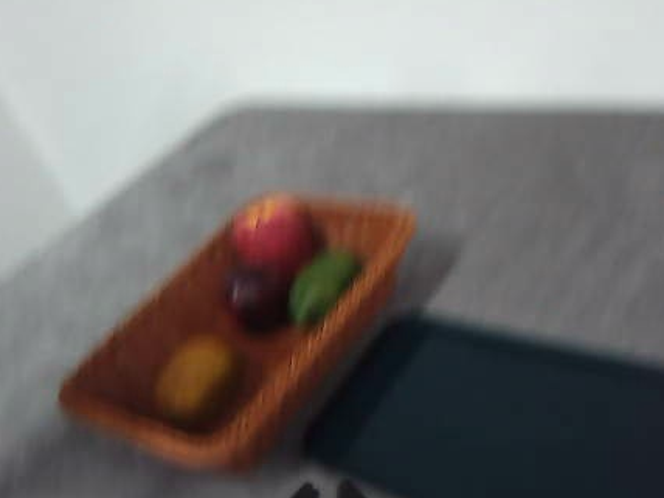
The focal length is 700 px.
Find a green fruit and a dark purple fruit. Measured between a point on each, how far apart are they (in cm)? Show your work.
Green fruit: pixel (328, 276), depth ≈ 55.7 cm
Dark purple fruit: pixel (255, 292), depth ≈ 56.6 cm
Offset in the image plane ≈ 6.0 cm
Depth offset = 56.6 - 55.7 = 0.9 cm
Total distance = √(offset in the image plane² + depth offset²) = √(6.0² + 0.9²) = 6.1 cm
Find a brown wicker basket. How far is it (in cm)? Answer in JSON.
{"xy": [110, 390], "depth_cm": 56.9}
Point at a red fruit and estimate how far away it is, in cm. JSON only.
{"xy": [275, 239], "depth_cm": 60.6}
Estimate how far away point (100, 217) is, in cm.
88.7
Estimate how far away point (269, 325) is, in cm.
58.4
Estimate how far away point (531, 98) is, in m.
0.782
